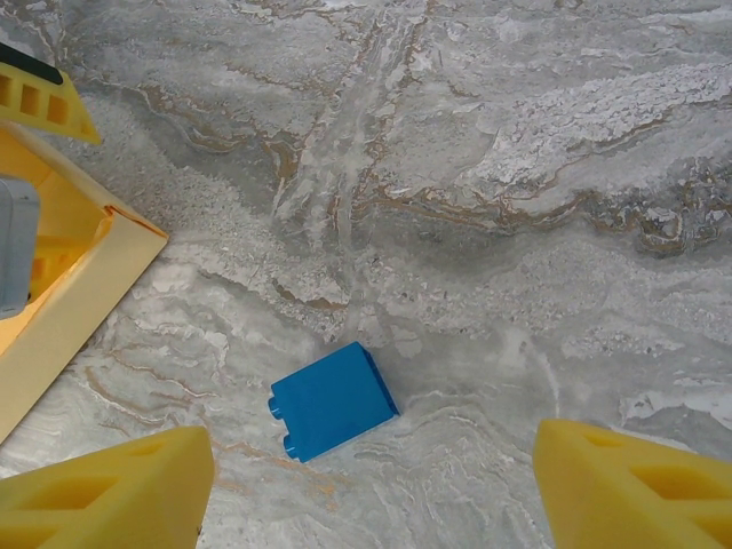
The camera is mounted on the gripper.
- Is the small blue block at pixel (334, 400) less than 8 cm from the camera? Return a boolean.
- false
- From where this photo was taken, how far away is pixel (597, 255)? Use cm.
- 20.0 cm
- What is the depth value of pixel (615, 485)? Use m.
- 0.065 m
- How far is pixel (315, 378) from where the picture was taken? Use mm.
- 172 mm
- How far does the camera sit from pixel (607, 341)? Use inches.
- 7.4 in
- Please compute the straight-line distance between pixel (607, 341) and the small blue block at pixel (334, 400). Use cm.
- 11.8 cm
